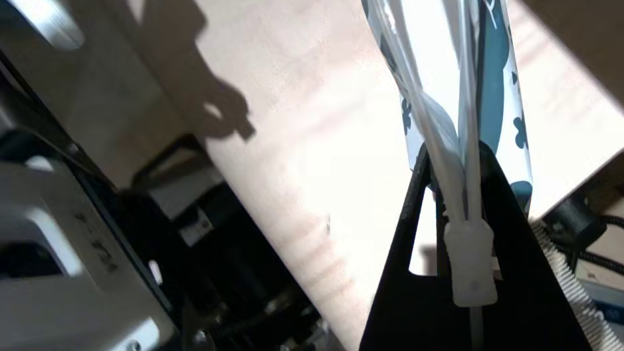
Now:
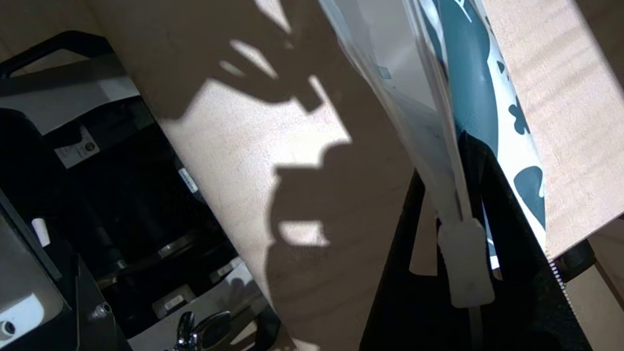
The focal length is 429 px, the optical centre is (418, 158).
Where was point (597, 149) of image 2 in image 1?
[562, 114]
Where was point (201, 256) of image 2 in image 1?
[302, 315]
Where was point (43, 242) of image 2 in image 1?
[158, 281]
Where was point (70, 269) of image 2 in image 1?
[179, 303]
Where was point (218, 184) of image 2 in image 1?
[252, 196]
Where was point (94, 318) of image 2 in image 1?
[196, 340]
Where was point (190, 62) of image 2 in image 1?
[224, 108]
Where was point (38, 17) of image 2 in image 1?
[167, 131]
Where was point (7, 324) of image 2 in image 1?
[136, 343]
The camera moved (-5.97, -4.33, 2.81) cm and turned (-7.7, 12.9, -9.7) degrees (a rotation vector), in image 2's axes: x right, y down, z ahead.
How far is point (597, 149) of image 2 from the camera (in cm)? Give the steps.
Match in image 1: (562, 114)
Lens distortion: small
Without the rotation = (562, 114) rotated by (7.7, -12.9, 9.7) degrees = (472, 75)
Shift in x = 472 − 597 = -125 px
Pixels from centre = 472 − 418 = 54 px
Depth = (focal length × move right − pixels from centre × move ahead) / shift = (429 × (-5.97) − 54 × 2.81) / (-125) = (-2561.13 − 151.74) / (-125) = -2712.87 / (-125) = 21.7 cm
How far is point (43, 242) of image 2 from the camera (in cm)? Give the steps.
Match in image 1: (158, 281)
Lens distortion: too large to triangulate
Estimated depth ≈ 28.3 cm
